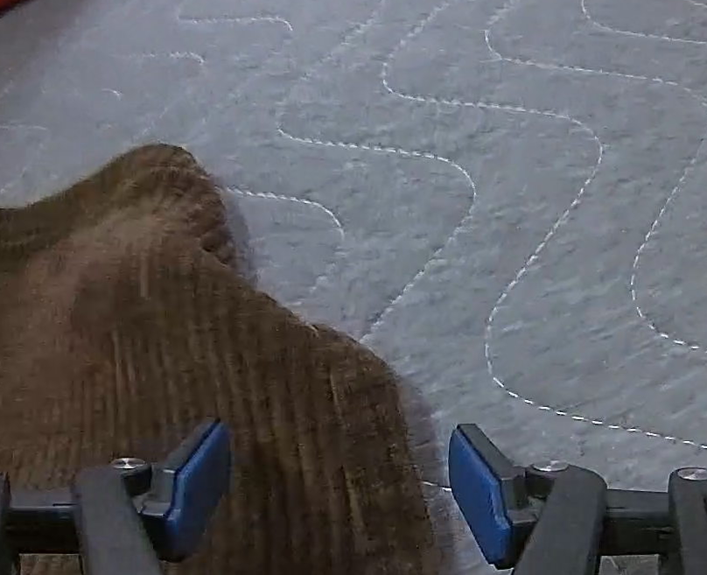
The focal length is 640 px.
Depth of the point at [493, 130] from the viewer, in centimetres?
That's 27.2 centimetres.
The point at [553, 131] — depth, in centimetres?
That's 26.4 centimetres.
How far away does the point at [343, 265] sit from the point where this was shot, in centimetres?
Roughly 25.2 centimetres from the viewpoint.
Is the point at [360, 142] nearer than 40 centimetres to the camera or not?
Yes
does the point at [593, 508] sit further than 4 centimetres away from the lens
Yes
